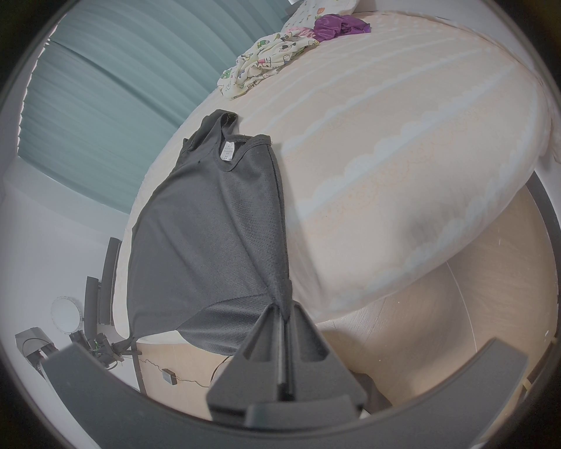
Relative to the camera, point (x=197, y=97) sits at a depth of 106.7 cm.
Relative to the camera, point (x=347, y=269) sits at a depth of 8.9 cm.
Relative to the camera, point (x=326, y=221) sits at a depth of 10.3 cm.
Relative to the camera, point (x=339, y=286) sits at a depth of 9.0 cm.
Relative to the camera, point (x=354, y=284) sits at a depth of 8.7 cm.
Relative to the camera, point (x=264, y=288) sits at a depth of 10.8 cm.
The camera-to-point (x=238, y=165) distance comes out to 16.8 cm.
